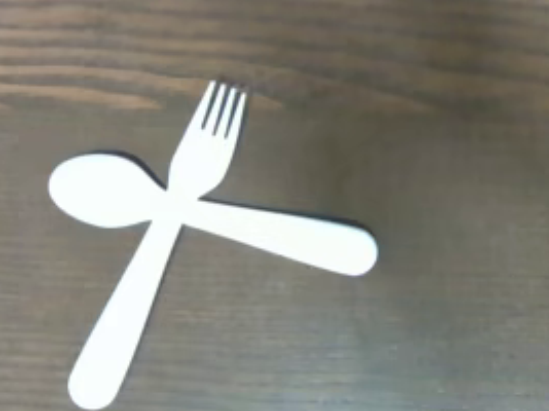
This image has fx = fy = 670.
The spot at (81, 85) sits thirty-six centimetres from the camera.
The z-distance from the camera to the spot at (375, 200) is thirty-two centimetres.
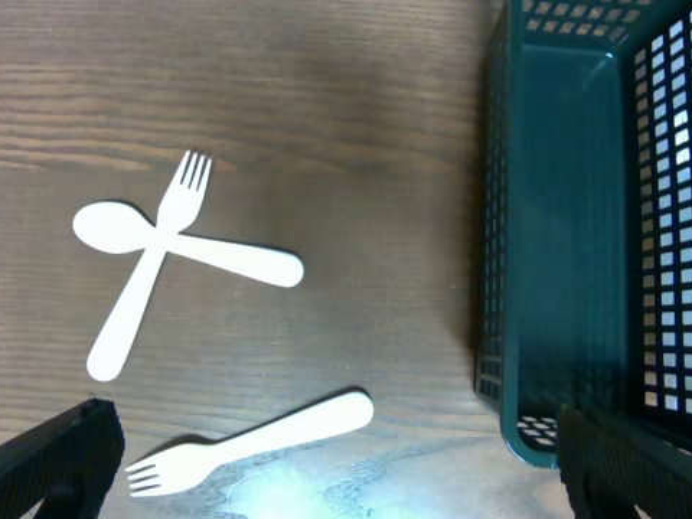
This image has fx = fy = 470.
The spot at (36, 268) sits thirty-one centimetres from the camera.
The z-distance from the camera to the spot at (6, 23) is thirty-four centimetres.
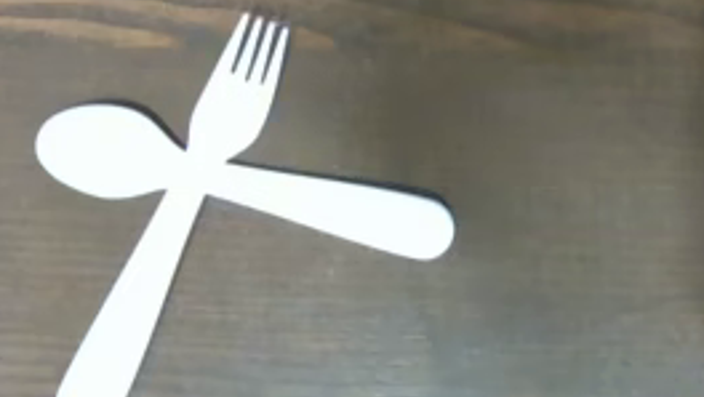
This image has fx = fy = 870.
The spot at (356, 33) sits thirty-four centimetres from the camera.
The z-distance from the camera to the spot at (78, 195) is thirty-five centimetres.
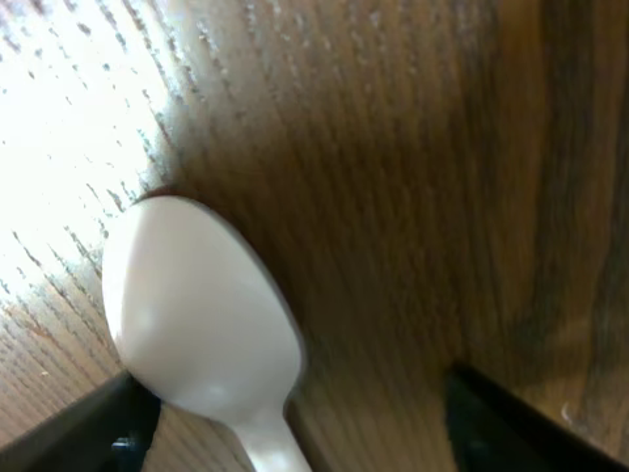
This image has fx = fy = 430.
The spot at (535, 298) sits eight centimetres from the camera.
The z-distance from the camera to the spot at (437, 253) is eight centimetres.
